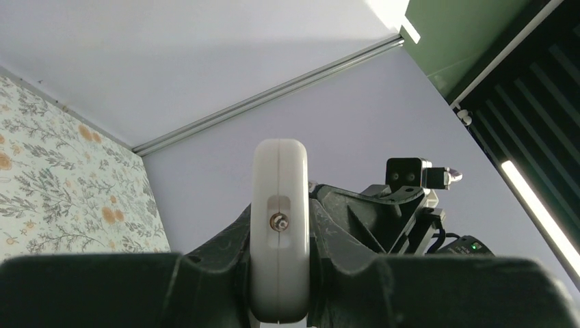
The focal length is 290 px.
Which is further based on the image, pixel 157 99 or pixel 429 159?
pixel 429 159

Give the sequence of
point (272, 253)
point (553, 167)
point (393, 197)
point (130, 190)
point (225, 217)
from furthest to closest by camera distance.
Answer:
point (553, 167) → point (225, 217) → point (130, 190) → point (393, 197) → point (272, 253)

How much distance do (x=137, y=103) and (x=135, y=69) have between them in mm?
124

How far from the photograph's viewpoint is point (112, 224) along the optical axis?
604 mm

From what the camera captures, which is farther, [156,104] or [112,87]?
[156,104]

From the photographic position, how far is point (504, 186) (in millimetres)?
834

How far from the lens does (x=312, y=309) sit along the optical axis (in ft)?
0.275

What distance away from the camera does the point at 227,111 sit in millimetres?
941

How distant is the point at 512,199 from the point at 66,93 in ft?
3.798

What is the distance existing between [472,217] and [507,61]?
164.2cm

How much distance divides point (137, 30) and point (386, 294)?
68.2 centimetres

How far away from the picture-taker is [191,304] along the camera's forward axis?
0.133ft

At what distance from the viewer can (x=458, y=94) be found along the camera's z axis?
2299 millimetres

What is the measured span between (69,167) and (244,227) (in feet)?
1.985

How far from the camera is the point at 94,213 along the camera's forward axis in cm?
56.2

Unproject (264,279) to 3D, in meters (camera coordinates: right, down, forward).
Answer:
(-0.007, 0.030, 0.078)

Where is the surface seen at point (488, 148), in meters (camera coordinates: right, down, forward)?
(1.666, -0.157, 2.469)

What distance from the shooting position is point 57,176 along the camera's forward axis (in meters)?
0.507

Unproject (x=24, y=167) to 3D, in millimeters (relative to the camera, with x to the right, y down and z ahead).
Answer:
(-411, 0, 448)

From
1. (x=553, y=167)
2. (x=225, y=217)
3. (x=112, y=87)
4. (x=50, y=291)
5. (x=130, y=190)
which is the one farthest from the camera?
(x=553, y=167)

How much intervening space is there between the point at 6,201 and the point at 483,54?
92.67 inches

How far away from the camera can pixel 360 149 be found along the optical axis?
0.900 m

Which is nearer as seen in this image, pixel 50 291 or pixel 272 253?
pixel 50 291
